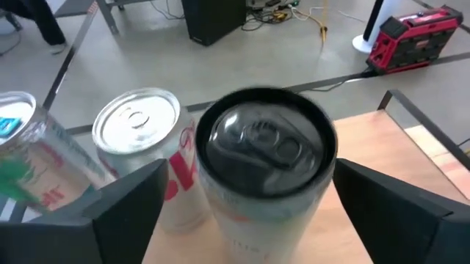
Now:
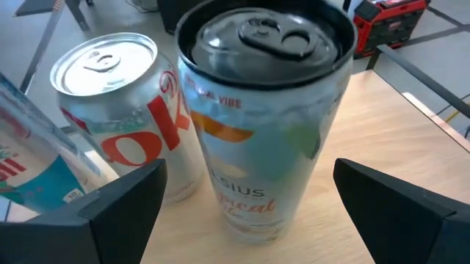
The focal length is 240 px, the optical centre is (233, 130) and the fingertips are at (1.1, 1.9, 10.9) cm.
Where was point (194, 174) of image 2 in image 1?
[203, 208]
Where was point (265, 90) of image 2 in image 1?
[256, 198]
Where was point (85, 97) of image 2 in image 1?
[119, 155]
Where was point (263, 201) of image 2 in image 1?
[259, 254]
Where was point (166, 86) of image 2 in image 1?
[185, 142]
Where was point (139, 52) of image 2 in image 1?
[164, 108]
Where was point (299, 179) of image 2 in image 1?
[290, 240]
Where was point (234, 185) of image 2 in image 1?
[235, 240]
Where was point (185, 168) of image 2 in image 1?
[195, 204]
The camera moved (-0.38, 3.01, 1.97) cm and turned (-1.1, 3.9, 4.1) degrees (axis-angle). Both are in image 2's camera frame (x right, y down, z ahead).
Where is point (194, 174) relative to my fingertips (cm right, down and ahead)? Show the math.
Match in image 1: (203, 208)
Lens distortion: small
Without the rotation = (203, 208) rotated by (1.1, -3.9, -4.1) degrees = (192, 206)
Disparity in y = 206 − 174 = 32 px
Pixels from centre = 206 − 130 = 76 px
Depth = (focal length × move down − pixels from centre × move ahead) / disparity = (240 × 3.01 − 76 × 1.97) / 32 = (722.4 − 149.72) / 32 = 572.68 / 32 = 17.9 cm
Right of the camera = (x − centre x) × depth / focal length = (194 − 233) × 17.9 / 240 = -2.9 cm
Down from the camera = (y − centre y) × depth / focal length = (174 − 130) × 17.9 / 240 = 3.3 cm
From the fingertips = (right, down, depth) − fingertips = (-2.9, 3.3, 17.9) − (1.1, 1.9, 10.9) = (-4.0, 1.4, 7.0) cm
Is that point where the fingertips would close? no
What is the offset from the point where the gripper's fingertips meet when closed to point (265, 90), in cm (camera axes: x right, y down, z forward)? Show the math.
Match in image 1: (256, 198)
Lens distortion: small
Without the rotation = (256, 198) rotated by (1.1, -3.9, -4.1) degrees = (244, 192)
Disparity in y = 192 − 90 = 102 px
Pixels from centre = 192 − 130 = 62 px
Depth = (focal length × move down − pixels from centre × move ahead) / disparity = (240 × 3.01 − 62 × 1.97) / 102 = (722.4 − 122.14) / 102 = 600.26 / 102 = 5.9 cm
Right of the camera = (x − centre x) × depth / focal length = (265 − 233) × 5.9 / 240 = 0.8 cm
Down from the camera = (y − centre y) × depth / focal length = (90 − 130) × 5.9 / 240 = -1.0 cm
From the fingertips = (right, down, depth) − fingertips = (0.8, -1.0, 5.9) − (1.1, 1.9, 10.9) = (-0.3, -2.9, -5.0) cm
Is that point where the fingertips would close? no
